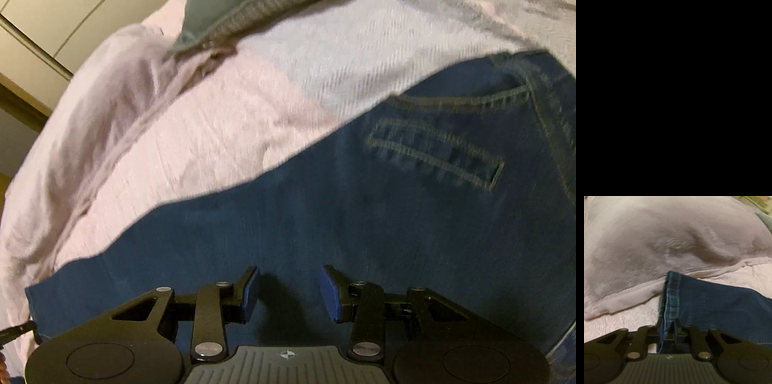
Calculate the distance from point x=752, y=263 to the jeans at x=720, y=304. Answer in millimetres. Digits only. -> 220
What distance is the jeans at x=720, y=304 from the camera at? Answer in millimetres. Digits only. -> 199
Range to point x=752, y=263? Answer in millimetres. Digits only. -> 314
